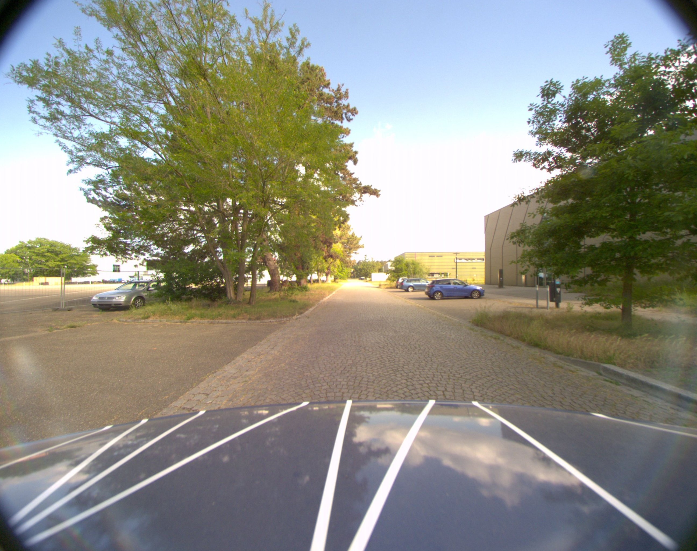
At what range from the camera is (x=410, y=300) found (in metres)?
18.6

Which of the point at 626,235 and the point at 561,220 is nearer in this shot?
the point at 626,235

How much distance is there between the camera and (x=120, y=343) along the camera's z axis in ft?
21.1

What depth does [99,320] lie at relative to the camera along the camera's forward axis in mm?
10048

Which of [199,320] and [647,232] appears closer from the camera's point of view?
[647,232]

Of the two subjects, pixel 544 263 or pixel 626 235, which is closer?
pixel 626 235

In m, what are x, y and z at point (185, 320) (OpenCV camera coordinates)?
(-5.89, 1.51, 8.80)

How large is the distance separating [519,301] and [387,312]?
9.74 metres

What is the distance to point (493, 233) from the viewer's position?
3324 cm

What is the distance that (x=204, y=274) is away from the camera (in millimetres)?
11342

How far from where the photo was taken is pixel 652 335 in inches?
223

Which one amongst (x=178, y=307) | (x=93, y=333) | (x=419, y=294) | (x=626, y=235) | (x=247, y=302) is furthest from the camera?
(x=419, y=294)

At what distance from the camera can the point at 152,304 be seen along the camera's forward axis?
11.0 meters

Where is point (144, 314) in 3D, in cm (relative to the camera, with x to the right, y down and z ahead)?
(-815, 142, 970)

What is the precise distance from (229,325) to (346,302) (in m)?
8.70

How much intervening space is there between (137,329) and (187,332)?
2.12m

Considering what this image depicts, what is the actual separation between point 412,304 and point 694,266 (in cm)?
1157

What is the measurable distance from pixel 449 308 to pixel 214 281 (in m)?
12.2

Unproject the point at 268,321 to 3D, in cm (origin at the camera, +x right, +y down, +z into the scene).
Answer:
(-300, 161, 901)

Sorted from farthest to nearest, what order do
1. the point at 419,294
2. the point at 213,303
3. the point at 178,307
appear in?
the point at 419,294 > the point at 213,303 > the point at 178,307

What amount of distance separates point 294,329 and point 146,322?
5.49m

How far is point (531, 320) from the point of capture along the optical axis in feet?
27.0

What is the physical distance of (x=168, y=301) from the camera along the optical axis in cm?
1092
